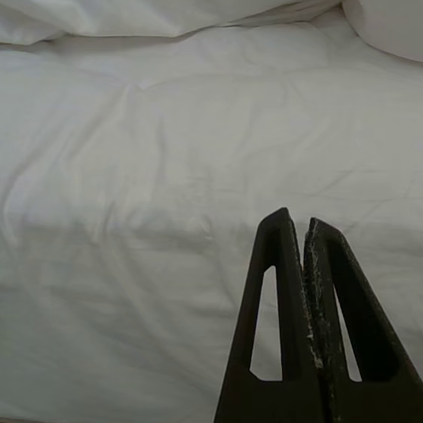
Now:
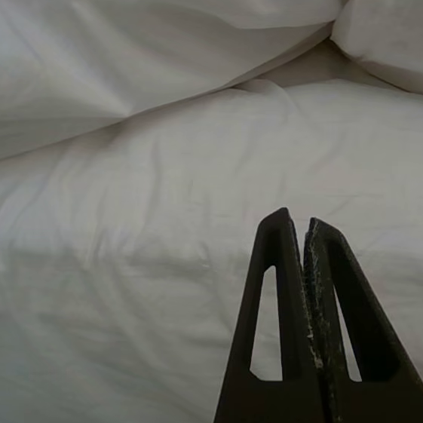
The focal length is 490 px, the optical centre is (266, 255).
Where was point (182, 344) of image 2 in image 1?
[185, 314]
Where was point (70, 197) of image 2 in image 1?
[79, 173]
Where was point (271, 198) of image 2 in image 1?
[271, 173]
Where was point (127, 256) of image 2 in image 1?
[134, 229]
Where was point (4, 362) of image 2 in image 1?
[14, 335]
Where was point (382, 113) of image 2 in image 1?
[376, 95]
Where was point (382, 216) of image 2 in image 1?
[376, 190]
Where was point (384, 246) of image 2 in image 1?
[378, 218]
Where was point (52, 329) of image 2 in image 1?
[61, 301]
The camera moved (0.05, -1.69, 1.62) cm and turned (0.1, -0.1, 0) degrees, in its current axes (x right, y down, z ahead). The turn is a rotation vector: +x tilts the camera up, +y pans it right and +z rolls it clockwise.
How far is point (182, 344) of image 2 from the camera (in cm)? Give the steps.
In image 1: (185, 314)
Lens distortion: small
Without the rotation = (185, 314) rotated by (-0.1, 0.1, 0) degrees = (186, 315)
Shift in y = 315 − 344 = -29 px
Pixels from centre = 315 − 255 = 60 px
Depth = (focal length × move down − pixels from centre × move ahead) / shift = (490 × (-1.69) − 60 × 1.62) / (-29) = (-828.1 − 97.2) / (-29) = -925.3 / (-29) = 31.9 cm
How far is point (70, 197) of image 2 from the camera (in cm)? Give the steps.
In image 1: (79, 173)
Lens distortion: small
Without the rotation = (79, 173) rotated by (-0.1, 0.1, 0) degrees = (80, 174)
Shift in y = 174 − 197 = -23 px
Pixels from centre = 174 − 255 = -81 px
Depth = (focal length × move down − pixels from centre × move ahead) / shift = (490 × (-1.69) − (-81) × 1.62) / (-23) = (-828.1 − (-131.22)) / (-23) = -696.88 / (-23) = 30.3 cm
